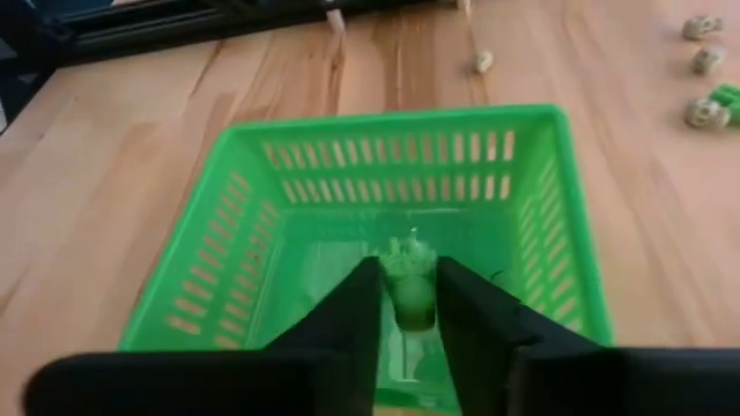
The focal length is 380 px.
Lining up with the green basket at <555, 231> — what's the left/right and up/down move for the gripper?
5.4 cm to the right, then 0.0 cm up

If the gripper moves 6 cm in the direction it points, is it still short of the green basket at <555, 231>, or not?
no

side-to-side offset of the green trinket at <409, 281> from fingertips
0.2 cm to the left

